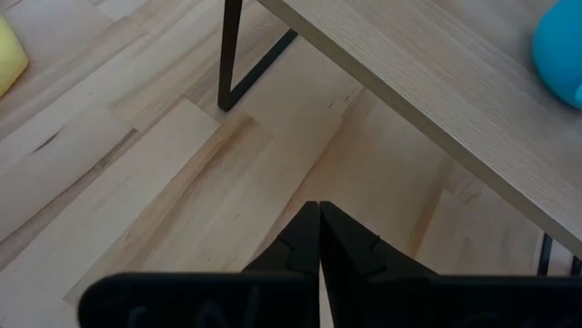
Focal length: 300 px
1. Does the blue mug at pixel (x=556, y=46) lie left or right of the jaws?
That's right.
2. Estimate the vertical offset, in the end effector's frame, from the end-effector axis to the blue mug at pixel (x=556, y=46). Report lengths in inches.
It's 2.5in up in the gripper's frame.
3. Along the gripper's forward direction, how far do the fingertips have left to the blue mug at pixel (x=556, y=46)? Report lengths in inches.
I'd say 4.0in.
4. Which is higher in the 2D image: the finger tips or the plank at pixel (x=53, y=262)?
In the 2D image, the finger tips appear higher than the plank at pixel (x=53, y=262).
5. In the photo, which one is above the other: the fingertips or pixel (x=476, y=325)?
In the photo, the fingertips are above pixel (x=476, y=325).
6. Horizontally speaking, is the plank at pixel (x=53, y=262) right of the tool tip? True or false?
False.
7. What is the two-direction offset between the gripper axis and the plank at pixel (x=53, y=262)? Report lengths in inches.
It's 7.3in left and 3.3in down.
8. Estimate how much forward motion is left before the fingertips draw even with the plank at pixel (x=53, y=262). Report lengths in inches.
3.1in.
